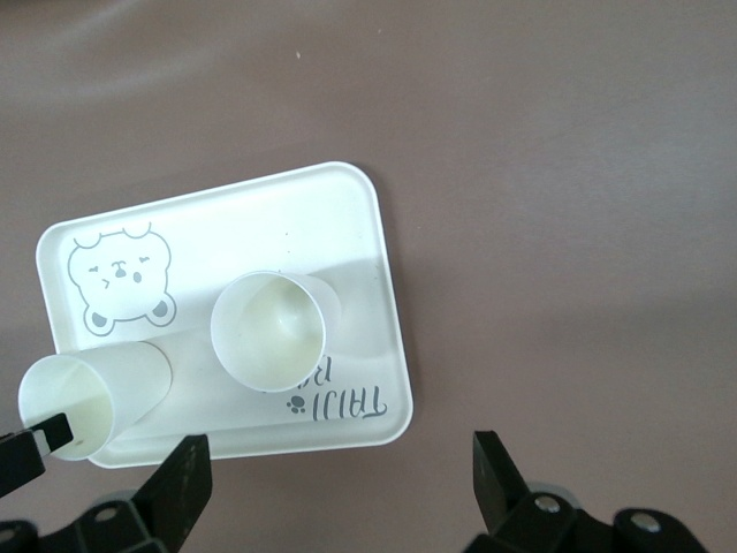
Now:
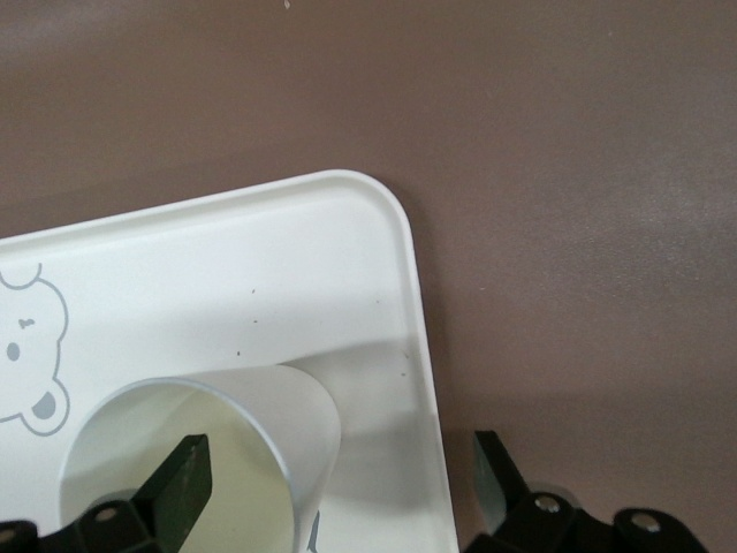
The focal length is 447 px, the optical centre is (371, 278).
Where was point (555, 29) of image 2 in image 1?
[458, 74]
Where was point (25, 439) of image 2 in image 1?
[150, 329]
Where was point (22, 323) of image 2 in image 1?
[141, 259]
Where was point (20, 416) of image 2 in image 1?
[145, 316]
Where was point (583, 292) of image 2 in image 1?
[474, 228]
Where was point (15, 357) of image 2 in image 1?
[138, 280]
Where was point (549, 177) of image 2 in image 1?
[455, 163]
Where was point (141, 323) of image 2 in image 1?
[218, 256]
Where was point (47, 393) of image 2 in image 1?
[161, 301]
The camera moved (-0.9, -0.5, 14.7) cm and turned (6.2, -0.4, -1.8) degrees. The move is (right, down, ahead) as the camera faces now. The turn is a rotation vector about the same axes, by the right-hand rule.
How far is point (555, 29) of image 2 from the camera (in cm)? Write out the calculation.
Match in image 1: (458, 74)
Lens distortion: small
Without the rotation = (458, 74) rotated by (-6.2, 0.4, 1.8) degrees = (463, 132)
Parallax in y = 132 - 29 = 103 px
Pixels from centre = 132 - 278 = -146 px
Depth = (focal length * move down - pixels from centre * move ahead) / parallax = (447 * (-0.5) - (-146) * 14.7) / 103 = (-223.5 - (-2146.2)) / 103 = 1922.7 / 103 = 18.7 cm
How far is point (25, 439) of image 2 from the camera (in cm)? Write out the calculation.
Match in image 1: (150, 329)
Lens distortion: small
Without the rotation = (150, 329) rotated by (-6.2, 0.4, 1.8) degrees = (148, 371)
Parallax in x = 148 - 25 = 123 px
Pixels from centre = 148 - 371 = -223 px
Depth = (focal length * move right - pixels from centre * move ahead) / parallax = (447 * (-0.9) - (-223) * 14.7) / 123 = (-402.3 - (-3278.1)) / 123 = 2875.8 / 123 = 23.4 cm
